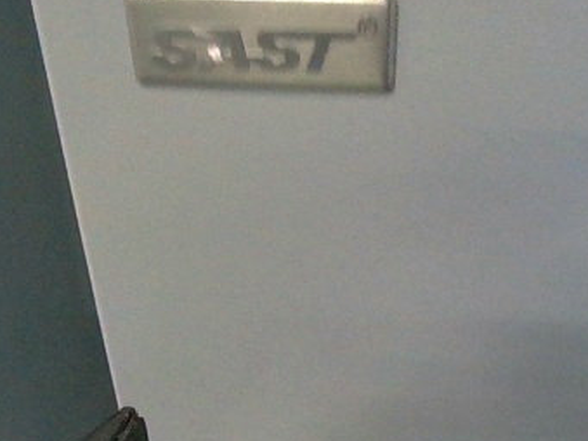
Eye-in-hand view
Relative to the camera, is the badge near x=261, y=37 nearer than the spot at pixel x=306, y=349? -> Yes.
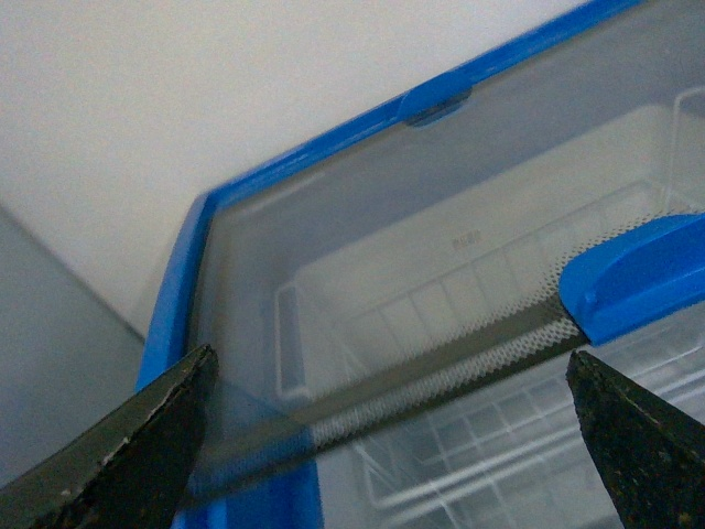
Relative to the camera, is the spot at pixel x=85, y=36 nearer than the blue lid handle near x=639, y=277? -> No.
